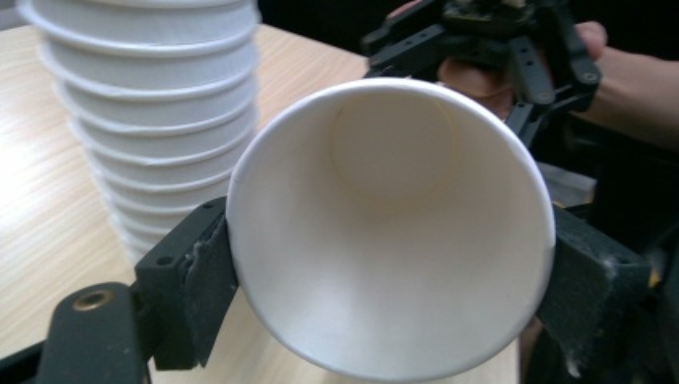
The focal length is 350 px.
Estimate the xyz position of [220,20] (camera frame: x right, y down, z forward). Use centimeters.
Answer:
(-4.2, -6.1, 12.2)

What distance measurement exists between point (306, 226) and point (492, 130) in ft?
0.208

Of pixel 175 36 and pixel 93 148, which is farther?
pixel 93 148

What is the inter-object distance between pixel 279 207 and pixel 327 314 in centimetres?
3.3

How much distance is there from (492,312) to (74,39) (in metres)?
0.146

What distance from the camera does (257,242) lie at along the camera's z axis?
0.091 m

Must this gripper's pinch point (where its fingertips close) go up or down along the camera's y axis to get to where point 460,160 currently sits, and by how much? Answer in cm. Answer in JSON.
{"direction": "up", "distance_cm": 1.8}

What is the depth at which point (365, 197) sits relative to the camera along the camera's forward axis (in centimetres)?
14.7

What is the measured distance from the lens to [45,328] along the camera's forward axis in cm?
18.5

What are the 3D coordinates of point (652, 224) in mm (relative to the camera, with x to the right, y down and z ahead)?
(340, 35, 375)

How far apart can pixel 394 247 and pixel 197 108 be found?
90 mm

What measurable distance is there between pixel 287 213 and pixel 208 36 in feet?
0.231

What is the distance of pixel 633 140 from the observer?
0.340 m

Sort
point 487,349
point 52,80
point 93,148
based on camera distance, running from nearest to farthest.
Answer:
point 487,349 < point 93,148 < point 52,80

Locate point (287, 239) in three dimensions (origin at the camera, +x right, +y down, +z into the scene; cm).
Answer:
(-1.5, 1.4, 10.0)

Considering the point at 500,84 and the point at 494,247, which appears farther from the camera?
the point at 500,84

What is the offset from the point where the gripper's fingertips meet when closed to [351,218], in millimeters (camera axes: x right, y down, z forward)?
(-5, 2, 19)

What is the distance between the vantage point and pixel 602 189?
381mm

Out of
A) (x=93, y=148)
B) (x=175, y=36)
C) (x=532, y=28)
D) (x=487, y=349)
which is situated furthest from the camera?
(x=532, y=28)

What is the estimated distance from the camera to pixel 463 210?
0.107 meters

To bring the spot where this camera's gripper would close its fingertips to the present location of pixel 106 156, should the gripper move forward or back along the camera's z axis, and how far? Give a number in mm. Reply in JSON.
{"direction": "forward", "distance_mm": 25}

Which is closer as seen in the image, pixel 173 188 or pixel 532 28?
pixel 173 188

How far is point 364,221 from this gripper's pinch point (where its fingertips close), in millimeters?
21

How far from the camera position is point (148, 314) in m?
0.064

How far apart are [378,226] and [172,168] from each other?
0.291 feet

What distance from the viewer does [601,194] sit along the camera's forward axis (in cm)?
38.5

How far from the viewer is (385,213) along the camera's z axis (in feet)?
0.462
